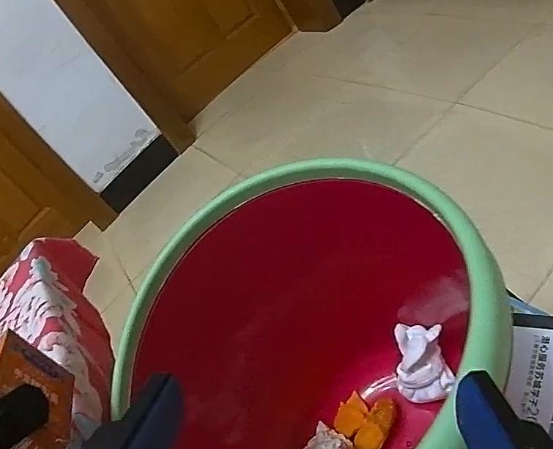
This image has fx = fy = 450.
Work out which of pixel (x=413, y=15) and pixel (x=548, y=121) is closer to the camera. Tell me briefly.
pixel (x=548, y=121)
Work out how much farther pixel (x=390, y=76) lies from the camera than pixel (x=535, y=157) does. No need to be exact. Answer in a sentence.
The gap is 0.5 meters.
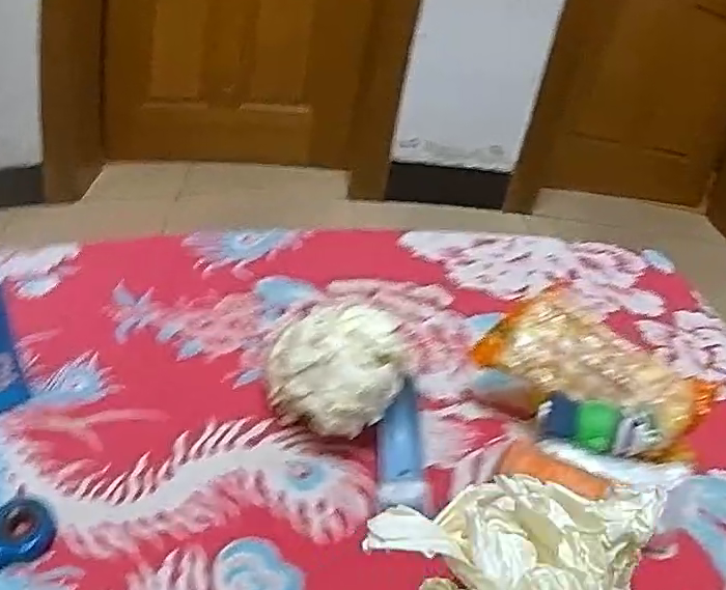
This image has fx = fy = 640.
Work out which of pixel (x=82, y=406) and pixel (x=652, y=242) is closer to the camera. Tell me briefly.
pixel (x=82, y=406)
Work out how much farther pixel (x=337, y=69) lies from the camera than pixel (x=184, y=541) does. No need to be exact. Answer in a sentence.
The gap is 1.6 meters.
